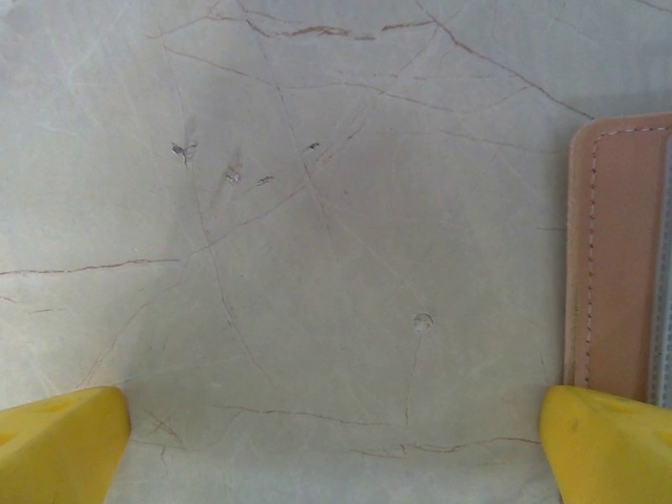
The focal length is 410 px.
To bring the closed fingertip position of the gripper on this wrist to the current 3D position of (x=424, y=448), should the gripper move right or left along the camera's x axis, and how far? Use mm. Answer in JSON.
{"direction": "right", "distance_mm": 21}

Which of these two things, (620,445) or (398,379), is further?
(398,379)

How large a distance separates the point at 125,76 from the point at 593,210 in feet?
0.322

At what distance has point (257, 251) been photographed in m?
0.087

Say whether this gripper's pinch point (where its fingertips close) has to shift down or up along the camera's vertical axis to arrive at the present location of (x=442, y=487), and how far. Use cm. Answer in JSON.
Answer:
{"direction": "down", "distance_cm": 2.0}

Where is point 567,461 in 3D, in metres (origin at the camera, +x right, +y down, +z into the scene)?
(0.048, 0.042, 0.083)

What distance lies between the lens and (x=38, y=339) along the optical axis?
0.091 m

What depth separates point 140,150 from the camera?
0.276 feet

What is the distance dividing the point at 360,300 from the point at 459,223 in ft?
0.087

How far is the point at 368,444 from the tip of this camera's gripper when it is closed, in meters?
0.012

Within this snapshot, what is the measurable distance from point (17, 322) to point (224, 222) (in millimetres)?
52

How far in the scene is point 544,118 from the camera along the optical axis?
8.3 centimetres

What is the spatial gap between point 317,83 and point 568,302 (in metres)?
0.070

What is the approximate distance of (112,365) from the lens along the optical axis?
0.092 m

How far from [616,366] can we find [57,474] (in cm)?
11.1

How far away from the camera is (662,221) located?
3.19 inches

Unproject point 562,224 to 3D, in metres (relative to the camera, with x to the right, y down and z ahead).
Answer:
(0.049, -0.006, 0.086)

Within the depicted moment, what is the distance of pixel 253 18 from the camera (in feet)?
0.262

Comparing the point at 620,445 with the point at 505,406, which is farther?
the point at 505,406

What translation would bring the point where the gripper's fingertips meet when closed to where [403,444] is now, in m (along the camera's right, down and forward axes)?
(0.016, 0.009, 0.002)

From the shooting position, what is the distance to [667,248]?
0.268 ft

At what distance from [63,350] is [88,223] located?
0.030 m

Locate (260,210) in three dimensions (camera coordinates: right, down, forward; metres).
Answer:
(-0.014, -0.009, 0.086)

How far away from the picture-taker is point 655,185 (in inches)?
3.17
